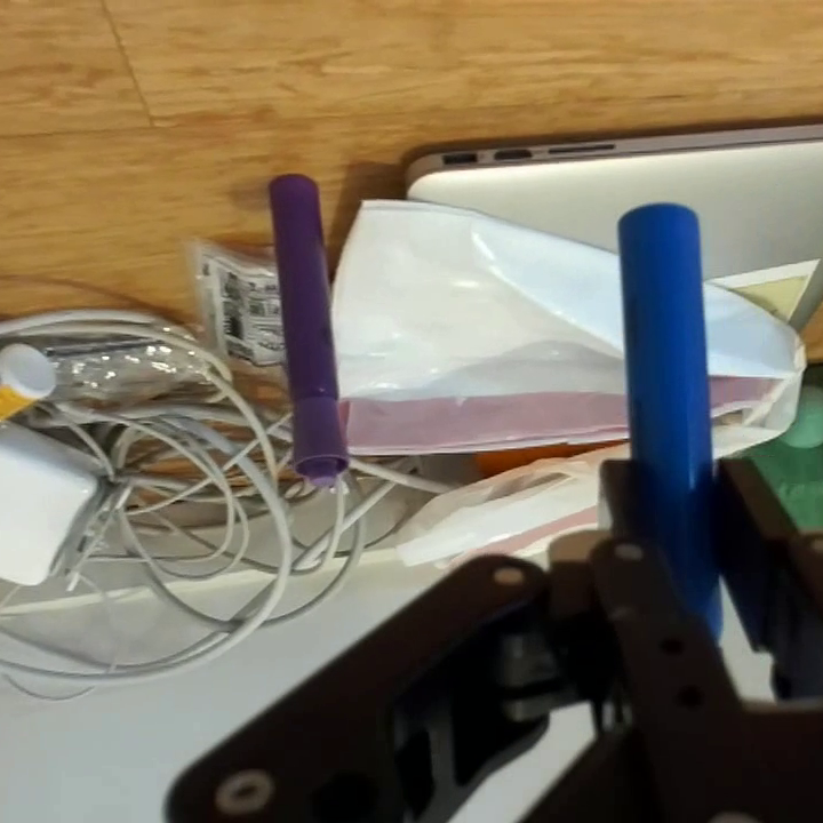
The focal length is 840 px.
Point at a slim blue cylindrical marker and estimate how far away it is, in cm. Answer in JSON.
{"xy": [668, 366], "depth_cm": 16.2}
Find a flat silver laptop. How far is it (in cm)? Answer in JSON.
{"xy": [761, 206], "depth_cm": 35.5}
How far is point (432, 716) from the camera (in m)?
0.099
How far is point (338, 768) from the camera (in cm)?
8.5
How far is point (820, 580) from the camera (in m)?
0.117
